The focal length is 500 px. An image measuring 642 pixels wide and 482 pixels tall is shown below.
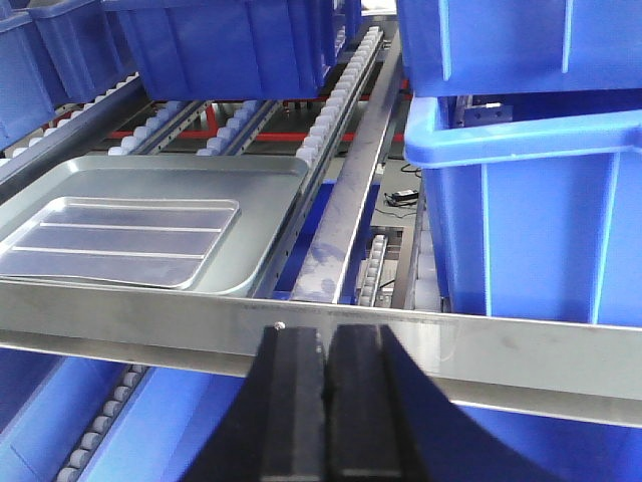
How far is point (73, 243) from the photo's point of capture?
0.528 metres

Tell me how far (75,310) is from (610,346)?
1.440 ft

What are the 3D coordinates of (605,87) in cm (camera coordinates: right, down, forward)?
(18.2, -8.8, 31.5)

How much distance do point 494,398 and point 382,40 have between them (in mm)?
1001

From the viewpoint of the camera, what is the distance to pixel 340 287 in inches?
15.49

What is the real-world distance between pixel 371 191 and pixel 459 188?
0.234 metres

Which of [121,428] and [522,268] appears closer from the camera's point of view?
[522,268]

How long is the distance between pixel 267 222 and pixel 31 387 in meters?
0.613

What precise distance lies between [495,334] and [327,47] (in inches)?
25.98

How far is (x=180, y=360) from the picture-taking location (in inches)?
18.14

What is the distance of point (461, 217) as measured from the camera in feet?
1.058

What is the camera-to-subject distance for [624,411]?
14.16 inches

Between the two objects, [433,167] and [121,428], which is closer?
[433,167]

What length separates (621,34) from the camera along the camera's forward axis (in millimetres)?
290

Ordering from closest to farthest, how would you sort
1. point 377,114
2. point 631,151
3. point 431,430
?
point 431,430
point 631,151
point 377,114

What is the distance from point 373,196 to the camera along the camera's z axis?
0.545 m

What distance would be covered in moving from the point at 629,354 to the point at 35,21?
0.926 m

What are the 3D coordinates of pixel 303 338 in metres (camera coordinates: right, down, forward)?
(-0.003, 0.024, 0.107)

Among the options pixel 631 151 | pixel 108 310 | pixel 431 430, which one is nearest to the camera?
pixel 431 430

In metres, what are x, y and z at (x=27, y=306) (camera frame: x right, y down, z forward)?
(-0.276, 0.077, 0.475)

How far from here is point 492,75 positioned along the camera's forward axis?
32.3 centimetres

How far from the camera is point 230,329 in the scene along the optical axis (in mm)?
412
